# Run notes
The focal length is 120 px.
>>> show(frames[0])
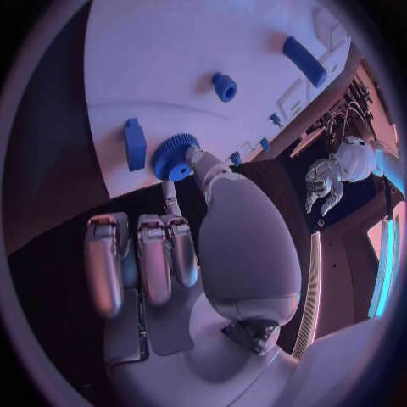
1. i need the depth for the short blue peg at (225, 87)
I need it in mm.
The short blue peg at (225, 87) sits about 58 mm away.
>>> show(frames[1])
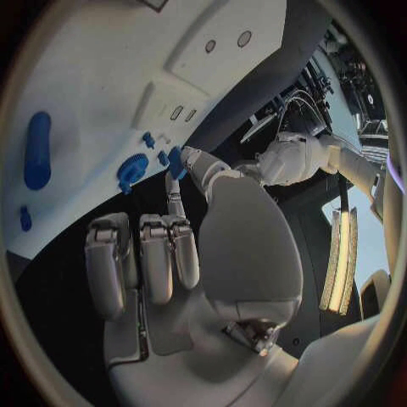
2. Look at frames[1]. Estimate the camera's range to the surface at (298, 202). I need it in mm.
Looks like 1787 mm.
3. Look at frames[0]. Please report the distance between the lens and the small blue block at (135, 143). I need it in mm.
Maybe 63 mm.
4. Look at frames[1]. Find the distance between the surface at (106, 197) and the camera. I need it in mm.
Somewhere near 192 mm.
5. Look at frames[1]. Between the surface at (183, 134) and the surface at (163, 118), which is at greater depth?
The more distant is the surface at (183, 134).
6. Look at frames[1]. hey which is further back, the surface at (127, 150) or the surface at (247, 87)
It would be the surface at (247, 87).
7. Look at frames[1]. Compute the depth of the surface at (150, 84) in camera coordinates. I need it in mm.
That's 84 mm.
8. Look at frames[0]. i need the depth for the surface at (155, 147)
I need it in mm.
The surface at (155, 147) sits about 106 mm away.
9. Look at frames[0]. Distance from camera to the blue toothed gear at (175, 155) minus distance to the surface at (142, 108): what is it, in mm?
The blue toothed gear at (175, 155) is 56 mm farther back.
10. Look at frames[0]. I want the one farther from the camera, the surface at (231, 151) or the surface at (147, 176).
That's the surface at (231, 151).
